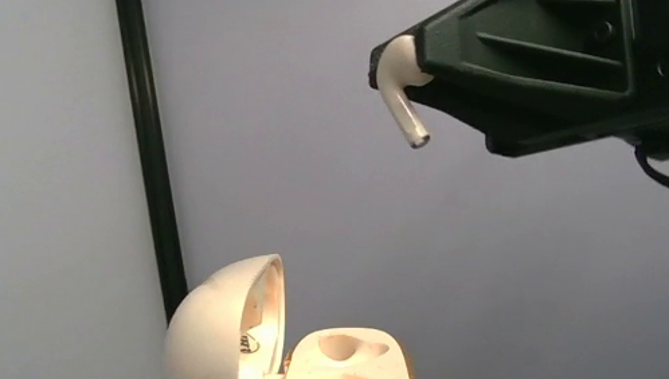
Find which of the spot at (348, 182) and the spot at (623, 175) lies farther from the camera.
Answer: the spot at (348, 182)
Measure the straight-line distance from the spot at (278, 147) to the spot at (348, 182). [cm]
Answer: 11.4 centimeters
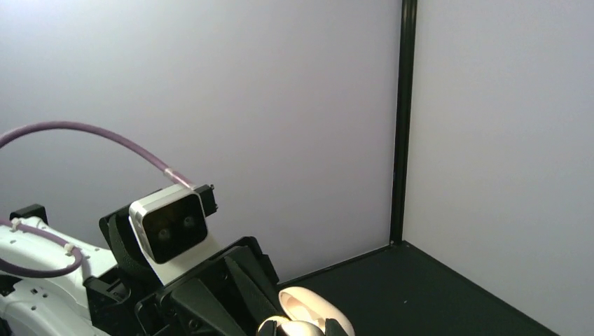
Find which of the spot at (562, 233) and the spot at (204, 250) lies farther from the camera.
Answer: the spot at (562, 233)
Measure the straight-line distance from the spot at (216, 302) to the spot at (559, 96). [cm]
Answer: 65.6 centimeters
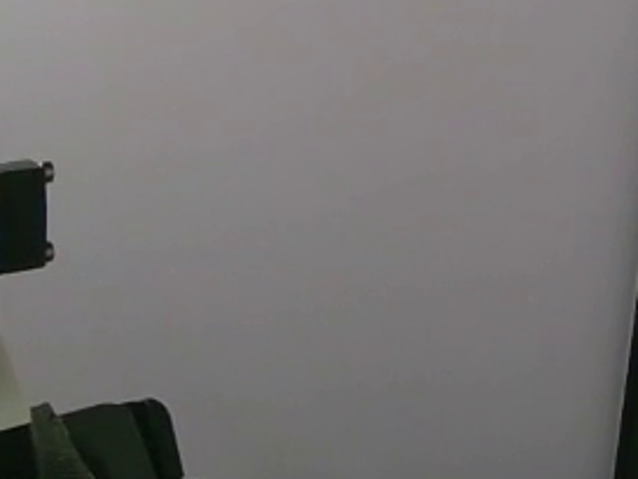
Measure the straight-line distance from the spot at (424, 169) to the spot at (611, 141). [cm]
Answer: 18.2 centimeters
